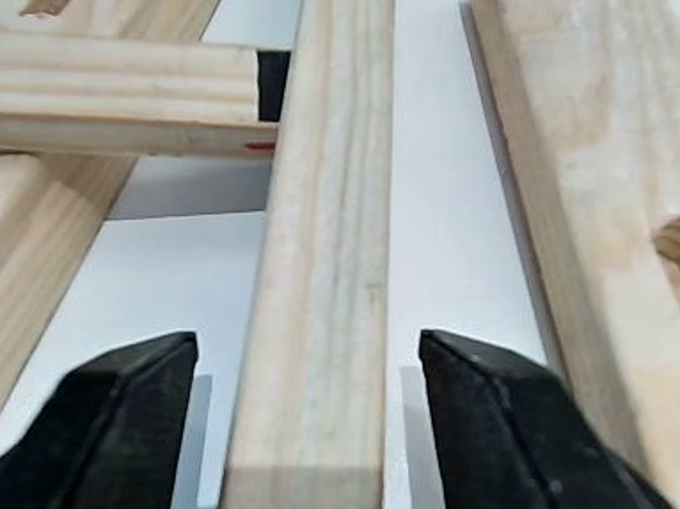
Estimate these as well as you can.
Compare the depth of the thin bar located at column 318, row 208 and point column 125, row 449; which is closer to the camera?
point column 125, row 449

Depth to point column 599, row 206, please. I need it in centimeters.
10.0

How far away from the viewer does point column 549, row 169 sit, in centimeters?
10.9

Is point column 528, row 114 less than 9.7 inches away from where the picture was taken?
Yes

